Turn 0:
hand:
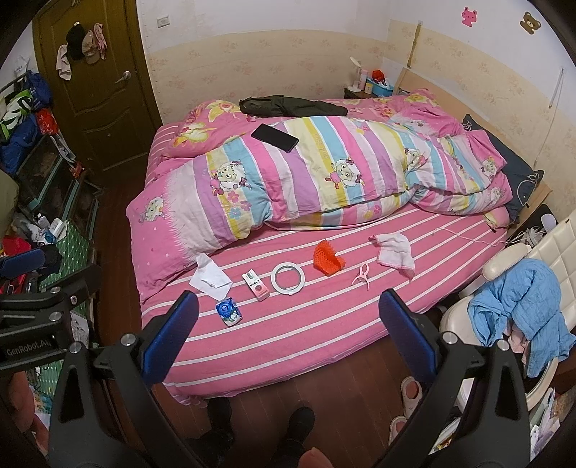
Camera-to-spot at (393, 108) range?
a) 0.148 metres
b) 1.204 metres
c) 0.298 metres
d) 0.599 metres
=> b
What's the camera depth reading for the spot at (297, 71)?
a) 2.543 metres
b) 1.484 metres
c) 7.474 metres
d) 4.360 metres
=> b
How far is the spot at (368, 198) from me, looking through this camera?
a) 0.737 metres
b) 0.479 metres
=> a
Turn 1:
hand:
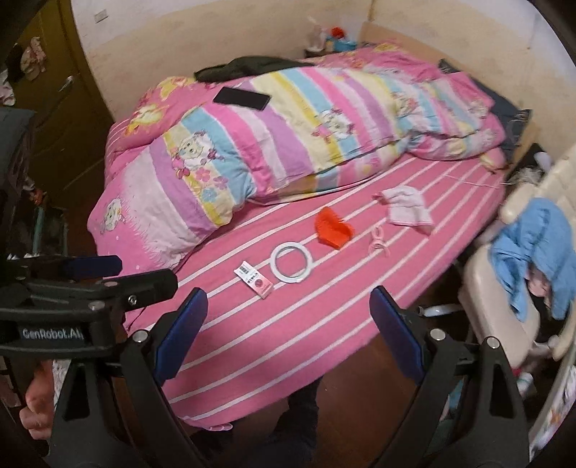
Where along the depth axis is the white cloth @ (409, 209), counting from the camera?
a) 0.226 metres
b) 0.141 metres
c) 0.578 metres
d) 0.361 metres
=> c
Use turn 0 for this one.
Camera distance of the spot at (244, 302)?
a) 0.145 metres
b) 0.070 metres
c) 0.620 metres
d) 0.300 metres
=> c
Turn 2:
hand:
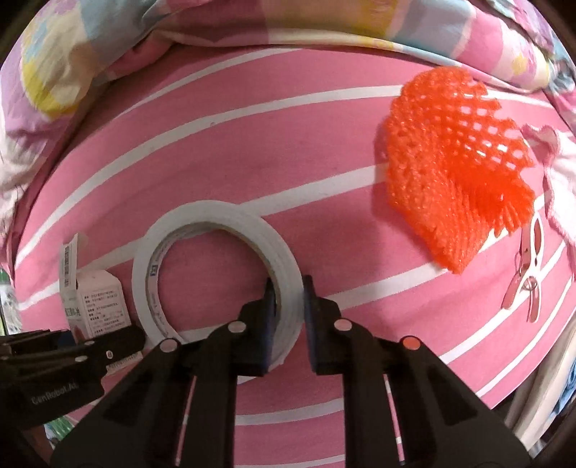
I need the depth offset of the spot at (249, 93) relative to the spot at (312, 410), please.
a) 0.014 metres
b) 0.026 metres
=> b
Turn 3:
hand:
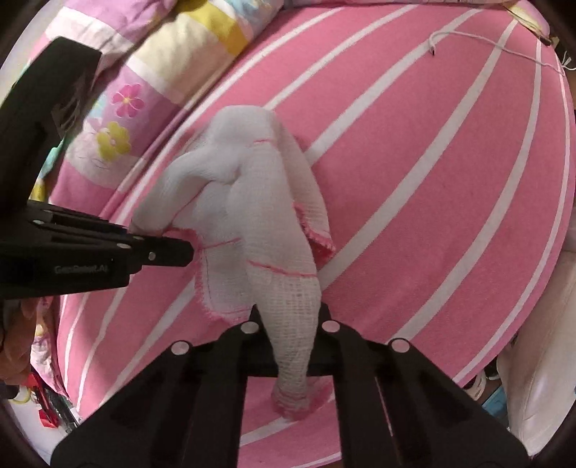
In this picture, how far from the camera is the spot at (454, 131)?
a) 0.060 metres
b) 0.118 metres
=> b
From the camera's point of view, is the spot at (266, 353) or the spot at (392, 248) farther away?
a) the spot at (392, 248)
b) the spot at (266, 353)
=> a
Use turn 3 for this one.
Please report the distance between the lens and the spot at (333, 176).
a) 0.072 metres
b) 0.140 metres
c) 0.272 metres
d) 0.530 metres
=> b
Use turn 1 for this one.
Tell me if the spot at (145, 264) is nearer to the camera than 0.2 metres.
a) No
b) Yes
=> a
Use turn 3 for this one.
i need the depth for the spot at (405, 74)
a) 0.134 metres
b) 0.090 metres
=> a
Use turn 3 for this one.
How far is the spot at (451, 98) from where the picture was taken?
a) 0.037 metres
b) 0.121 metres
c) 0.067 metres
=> b
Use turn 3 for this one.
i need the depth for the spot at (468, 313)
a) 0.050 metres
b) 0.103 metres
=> b
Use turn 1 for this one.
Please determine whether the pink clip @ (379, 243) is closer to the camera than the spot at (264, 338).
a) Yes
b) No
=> b
